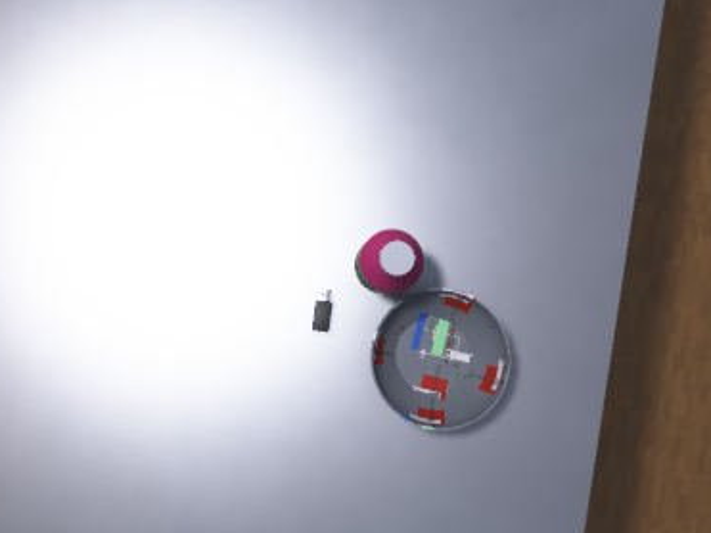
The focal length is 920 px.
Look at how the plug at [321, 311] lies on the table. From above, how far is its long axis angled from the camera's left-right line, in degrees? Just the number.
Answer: 83
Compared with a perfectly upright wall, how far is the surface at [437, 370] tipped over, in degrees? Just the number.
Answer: 90
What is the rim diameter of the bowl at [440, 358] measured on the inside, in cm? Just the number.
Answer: 13.2
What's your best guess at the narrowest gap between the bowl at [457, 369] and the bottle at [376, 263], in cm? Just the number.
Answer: 0.8
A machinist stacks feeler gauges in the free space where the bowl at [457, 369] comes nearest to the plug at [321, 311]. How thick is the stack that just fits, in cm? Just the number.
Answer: 5.4
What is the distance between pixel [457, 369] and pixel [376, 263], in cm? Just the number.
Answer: 19.0
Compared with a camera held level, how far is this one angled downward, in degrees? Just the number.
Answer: 86
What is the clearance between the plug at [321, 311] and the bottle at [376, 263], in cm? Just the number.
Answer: 3.0
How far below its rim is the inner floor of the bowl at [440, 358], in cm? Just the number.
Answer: 5.4
